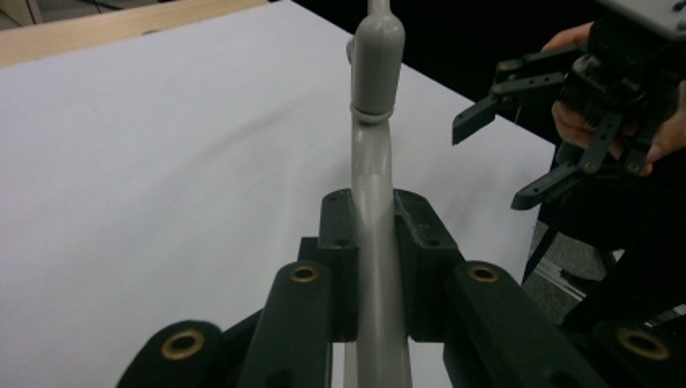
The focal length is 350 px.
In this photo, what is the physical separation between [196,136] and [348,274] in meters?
0.304

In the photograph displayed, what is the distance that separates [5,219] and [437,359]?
0.316 m

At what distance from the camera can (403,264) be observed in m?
0.088

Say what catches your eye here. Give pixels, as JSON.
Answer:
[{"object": "hanger bar", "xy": [372, 243]}]

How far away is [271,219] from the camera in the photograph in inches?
11.73

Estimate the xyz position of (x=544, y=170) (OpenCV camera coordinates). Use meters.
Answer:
(0.280, -0.033, 0.485)

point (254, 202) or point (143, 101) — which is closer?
point (254, 202)

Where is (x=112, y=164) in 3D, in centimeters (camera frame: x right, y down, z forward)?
(-19.1, -2.5, 28.9)

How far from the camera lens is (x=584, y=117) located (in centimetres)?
24.9

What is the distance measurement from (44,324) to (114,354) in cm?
4.4

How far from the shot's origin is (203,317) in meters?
0.230

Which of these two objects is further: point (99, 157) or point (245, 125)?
point (245, 125)

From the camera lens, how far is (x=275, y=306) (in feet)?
0.202

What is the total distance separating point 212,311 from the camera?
23.4 cm

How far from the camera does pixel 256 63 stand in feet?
1.482

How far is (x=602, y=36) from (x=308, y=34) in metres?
0.420

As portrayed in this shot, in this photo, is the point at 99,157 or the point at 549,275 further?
the point at 549,275

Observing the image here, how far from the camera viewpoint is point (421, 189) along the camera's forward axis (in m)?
0.380
